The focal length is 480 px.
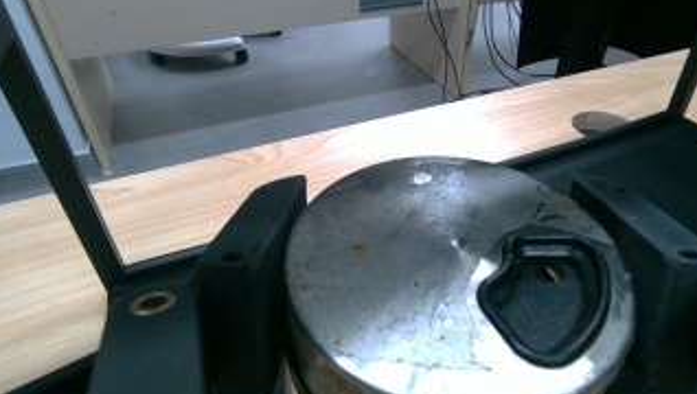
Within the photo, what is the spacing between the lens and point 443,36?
1.77m

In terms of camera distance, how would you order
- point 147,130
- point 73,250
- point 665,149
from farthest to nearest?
1. point 147,130
2. point 665,149
3. point 73,250

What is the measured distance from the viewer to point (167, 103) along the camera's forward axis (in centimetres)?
186.4

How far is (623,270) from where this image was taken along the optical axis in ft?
0.24

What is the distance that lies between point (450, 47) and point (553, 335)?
1861 millimetres

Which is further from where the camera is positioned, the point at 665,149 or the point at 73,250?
the point at 665,149

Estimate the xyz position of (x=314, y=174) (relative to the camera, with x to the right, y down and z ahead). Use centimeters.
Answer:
(-2.4, -1.7, 34.7)

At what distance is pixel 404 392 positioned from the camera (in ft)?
0.20

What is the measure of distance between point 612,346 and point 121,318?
6.8 cm

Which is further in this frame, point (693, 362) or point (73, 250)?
point (73, 250)

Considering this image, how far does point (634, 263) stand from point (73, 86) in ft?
4.99

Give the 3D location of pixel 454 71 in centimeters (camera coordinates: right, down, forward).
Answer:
(42.2, -49.9, 184.3)

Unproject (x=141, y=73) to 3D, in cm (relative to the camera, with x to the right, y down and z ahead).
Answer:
(-88.0, -53.1, 209.4)

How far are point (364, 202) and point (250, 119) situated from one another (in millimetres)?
1713

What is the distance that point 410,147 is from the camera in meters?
0.37

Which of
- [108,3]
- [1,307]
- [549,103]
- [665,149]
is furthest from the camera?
[108,3]

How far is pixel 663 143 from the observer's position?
34.9 cm

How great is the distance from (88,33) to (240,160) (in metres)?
1.18

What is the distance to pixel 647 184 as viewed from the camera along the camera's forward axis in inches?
12.23

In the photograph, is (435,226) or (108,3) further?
(108,3)

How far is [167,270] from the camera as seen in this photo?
260 mm

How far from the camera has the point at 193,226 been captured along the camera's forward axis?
0.30 metres
